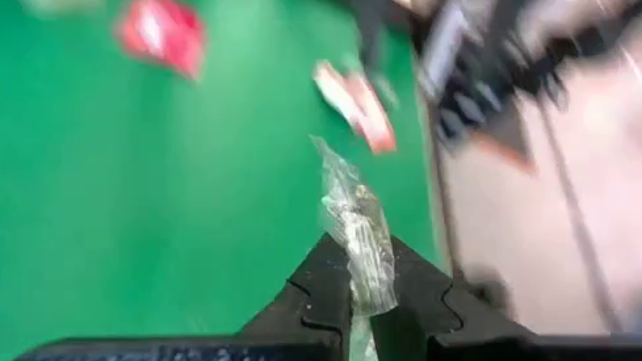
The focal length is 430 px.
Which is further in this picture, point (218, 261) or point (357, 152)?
point (357, 152)

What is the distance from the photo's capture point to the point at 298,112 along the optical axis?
0.469 metres

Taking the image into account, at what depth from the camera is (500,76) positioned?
2.424ft

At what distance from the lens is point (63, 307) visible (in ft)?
0.921

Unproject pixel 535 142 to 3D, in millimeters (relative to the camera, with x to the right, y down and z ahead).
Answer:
(1225, -218, 2424)

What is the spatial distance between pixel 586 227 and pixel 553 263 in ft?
1.482

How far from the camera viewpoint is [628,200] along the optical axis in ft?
8.490

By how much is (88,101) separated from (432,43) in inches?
18.36

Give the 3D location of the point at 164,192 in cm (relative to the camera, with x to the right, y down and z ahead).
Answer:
(-13.0, 1.0, 35.3)

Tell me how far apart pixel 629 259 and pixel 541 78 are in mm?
2086

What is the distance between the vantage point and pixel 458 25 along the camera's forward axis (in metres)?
0.595

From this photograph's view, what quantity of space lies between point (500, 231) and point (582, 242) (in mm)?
594

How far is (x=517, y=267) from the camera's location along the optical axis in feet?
6.020

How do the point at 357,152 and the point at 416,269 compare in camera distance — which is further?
the point at 357,152

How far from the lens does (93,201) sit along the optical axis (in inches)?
12.68

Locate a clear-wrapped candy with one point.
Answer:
(355, 234)

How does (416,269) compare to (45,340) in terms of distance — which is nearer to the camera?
(416,269)

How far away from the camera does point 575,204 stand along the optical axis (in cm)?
229.5
